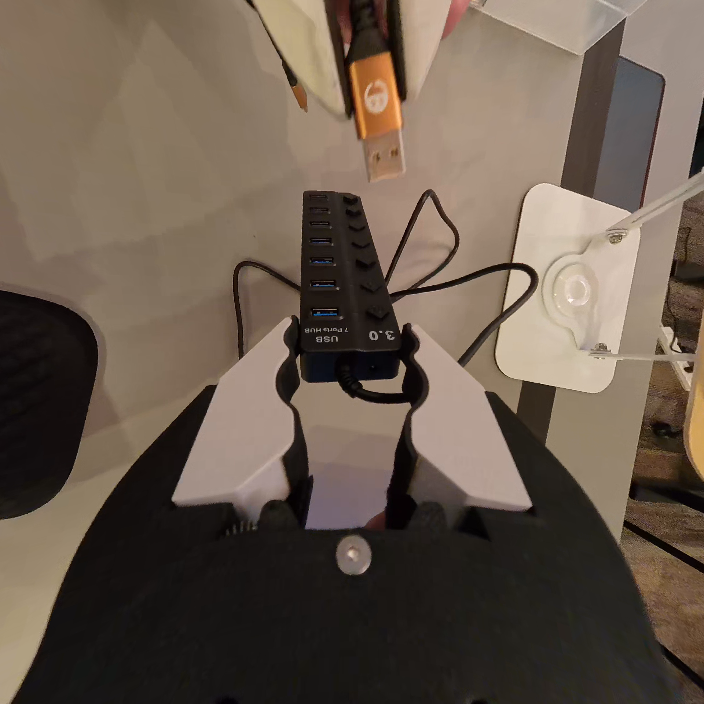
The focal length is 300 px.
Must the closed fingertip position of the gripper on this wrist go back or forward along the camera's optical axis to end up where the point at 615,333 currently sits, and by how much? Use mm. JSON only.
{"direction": "forward", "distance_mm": 211}

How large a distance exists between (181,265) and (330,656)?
1.012ft

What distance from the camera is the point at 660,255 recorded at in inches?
14.88

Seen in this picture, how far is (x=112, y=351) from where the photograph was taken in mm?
268

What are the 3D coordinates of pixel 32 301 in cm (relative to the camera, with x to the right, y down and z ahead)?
(-26.7, -4.2, 24.7)

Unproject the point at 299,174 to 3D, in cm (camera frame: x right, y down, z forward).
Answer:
(-5.2, -17.6, 29.3)

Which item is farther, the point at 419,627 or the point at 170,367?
the point at 170,367

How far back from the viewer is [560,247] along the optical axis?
0.35 meters

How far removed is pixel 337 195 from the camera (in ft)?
0.71

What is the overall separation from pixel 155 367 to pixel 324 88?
0.897ft

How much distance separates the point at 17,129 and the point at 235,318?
231mm

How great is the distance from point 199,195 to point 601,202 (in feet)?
1.49

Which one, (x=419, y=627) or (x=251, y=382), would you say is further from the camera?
(x=251, y=382)

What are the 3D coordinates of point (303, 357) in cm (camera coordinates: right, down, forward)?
(-2.1, 0.2, 12.5)

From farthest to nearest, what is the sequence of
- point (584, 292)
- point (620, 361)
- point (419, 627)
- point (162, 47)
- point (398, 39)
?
point (620, 361)
point (584, 292)
point (162, 47)
point (398, 39)
point (419, 627)

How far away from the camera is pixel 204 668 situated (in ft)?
0.13

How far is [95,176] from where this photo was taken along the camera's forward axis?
0.26 metres

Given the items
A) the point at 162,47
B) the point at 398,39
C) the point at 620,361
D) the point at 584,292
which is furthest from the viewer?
the point at 620,361

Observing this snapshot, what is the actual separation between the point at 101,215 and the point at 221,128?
0.13 metres

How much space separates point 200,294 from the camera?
0.919 feet

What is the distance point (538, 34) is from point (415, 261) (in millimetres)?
294

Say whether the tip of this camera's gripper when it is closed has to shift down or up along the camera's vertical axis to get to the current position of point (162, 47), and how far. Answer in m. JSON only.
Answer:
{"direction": "up", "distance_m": 0.260}

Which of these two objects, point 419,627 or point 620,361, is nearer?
point 419,627

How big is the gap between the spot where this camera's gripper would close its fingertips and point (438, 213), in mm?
235

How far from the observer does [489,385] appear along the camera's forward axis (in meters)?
0.34

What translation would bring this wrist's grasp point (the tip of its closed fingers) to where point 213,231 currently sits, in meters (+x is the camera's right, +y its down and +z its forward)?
(-0.132, -0.100, 0.128)

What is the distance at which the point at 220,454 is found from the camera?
2.78 inches
